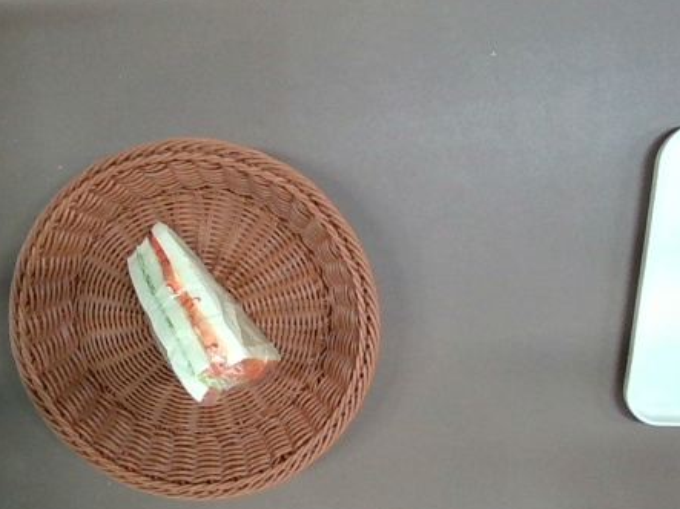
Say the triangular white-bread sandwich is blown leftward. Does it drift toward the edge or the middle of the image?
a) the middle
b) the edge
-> b
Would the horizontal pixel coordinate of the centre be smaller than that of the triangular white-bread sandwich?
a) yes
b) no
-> b
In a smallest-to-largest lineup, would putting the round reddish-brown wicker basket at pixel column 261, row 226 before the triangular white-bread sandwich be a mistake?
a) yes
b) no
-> a
